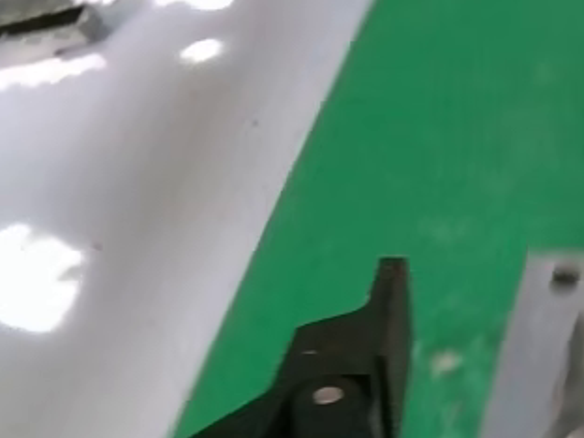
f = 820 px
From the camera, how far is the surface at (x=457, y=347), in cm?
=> I'd estimate 25.3 centimetres.
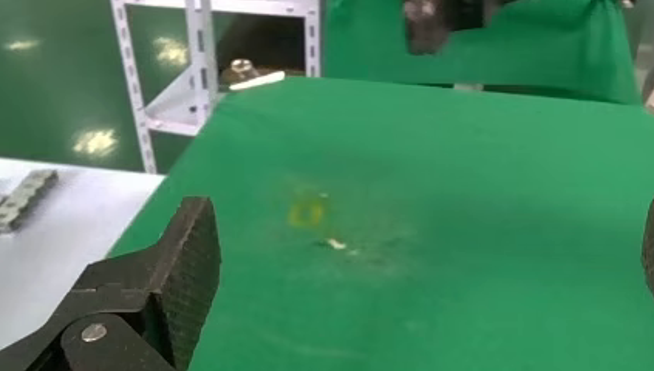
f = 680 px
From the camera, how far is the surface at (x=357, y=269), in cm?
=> I'd estimate 62.4 centimetres.
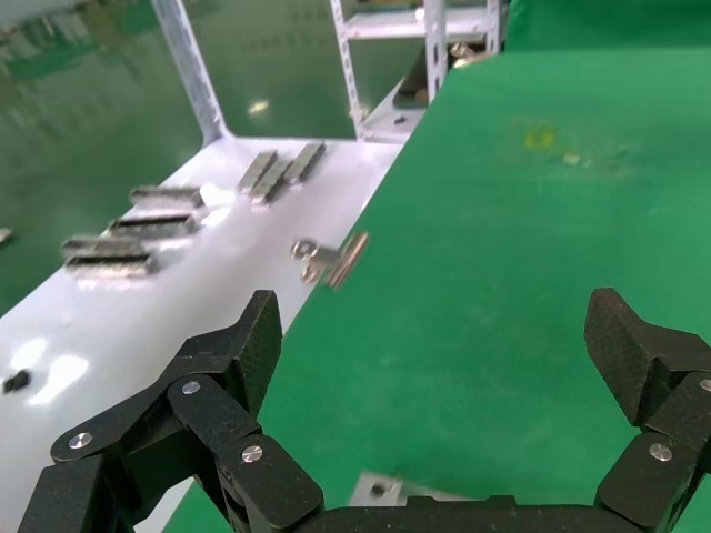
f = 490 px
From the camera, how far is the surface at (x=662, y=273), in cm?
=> I'd estimate 37.6 centimetres.
